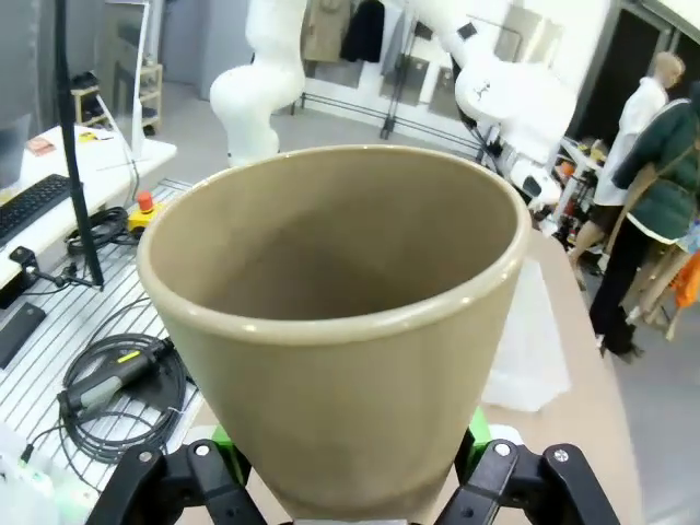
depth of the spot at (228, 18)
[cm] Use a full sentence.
In camera coordinates, the spot at (228, 18) has a depth of 327.6 cm.

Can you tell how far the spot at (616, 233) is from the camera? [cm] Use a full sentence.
Seen from the camera, the spot at (616, 233) lies at a depth of 163.0 cm.

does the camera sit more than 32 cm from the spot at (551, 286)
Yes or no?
yes

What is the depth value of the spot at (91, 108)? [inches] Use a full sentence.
The depth of the spot at (91, 108) is 84.5 in.

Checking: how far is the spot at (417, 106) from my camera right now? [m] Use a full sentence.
The range from the camera to the spot at (417, 106) is 3.577 m.

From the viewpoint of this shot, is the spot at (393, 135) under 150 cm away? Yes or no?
no

